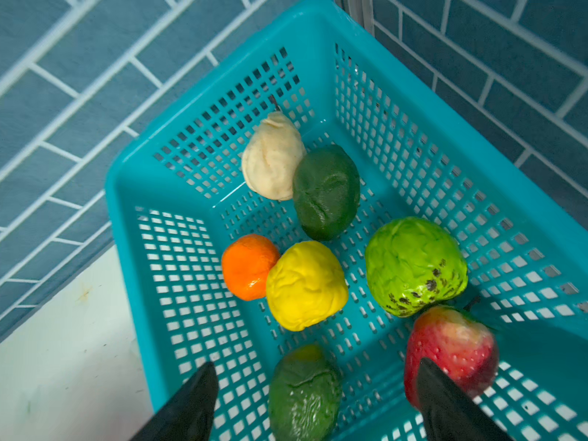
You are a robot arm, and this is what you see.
Operator: Of the two, the dark green fruit at pixel 327,191 and the teal basket at pixel 527,214, which one is farther back?
a) the dark green fruit
b) the teal basket
Robot: a
Operator: Tell me: the yellow fruit at pixel 305,284 or the surface at 77,90, which is nearer the camera?
a) the surface at 77,90
b) the yellow fruit at pixel 305,284
Robot: b
Operator: How far are the teal basket at pixel 527,214 and the yellow fruit at pixel 305,284 from each other?
a) 15 centimetres
b) 65 centimetres
c) 7 centimetres
d) 31 centimetres
Robot: a
Operator: What's the range from the camera to the surface at 424,154?
a) 166 centimetres
b) 80 centimetres
c) 18 centimetres
d) 38 centimetres
Robot: c
